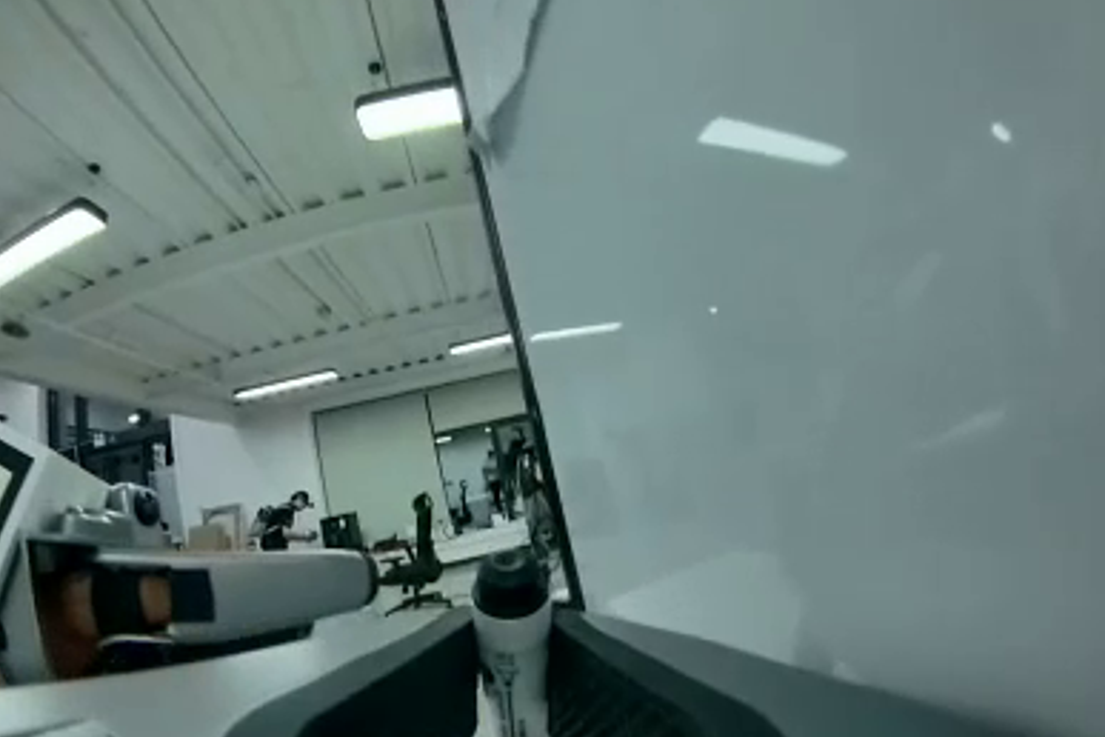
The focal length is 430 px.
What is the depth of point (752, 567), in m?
0.081
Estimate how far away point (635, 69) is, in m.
0.081
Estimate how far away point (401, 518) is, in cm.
385.2
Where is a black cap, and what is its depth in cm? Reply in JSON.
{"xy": [509, 587], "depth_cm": 9.2}
